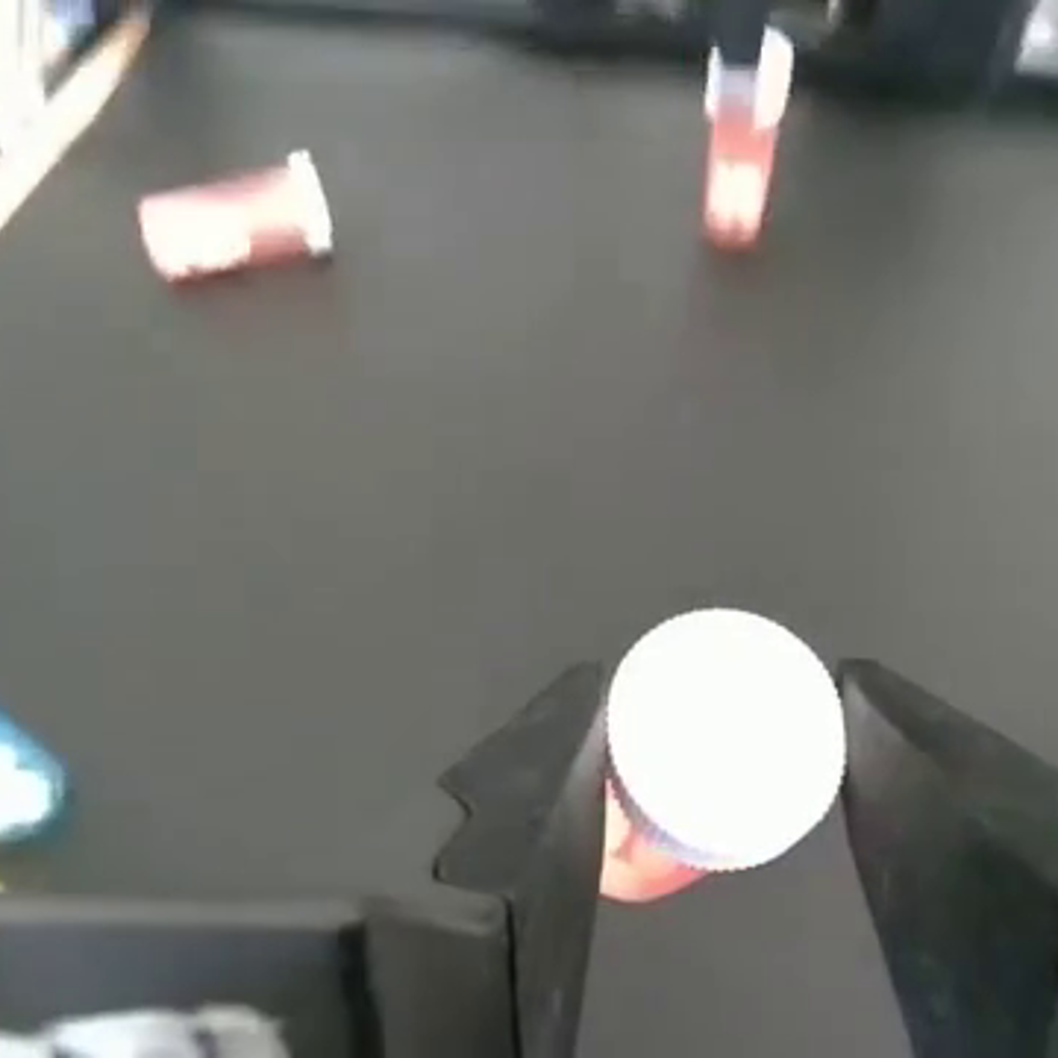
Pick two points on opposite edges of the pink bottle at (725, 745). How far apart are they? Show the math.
Actual span ≈ 2.8 cm
Edge pixels: (725, 609), (725, 871)
Apparent span = 871 - 609 = 262 px
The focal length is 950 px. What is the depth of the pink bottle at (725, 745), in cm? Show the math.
Depth = focal length * actual span / apparent span = 950 * 2.8 / 262 = 10.2 cm
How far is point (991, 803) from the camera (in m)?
0.070
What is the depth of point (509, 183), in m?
0.385
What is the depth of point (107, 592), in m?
0.277
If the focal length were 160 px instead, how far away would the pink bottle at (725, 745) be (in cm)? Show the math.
Depth = focal length * actual span / apparent span = 160 * 2.8 / 262 = 1.7 cm
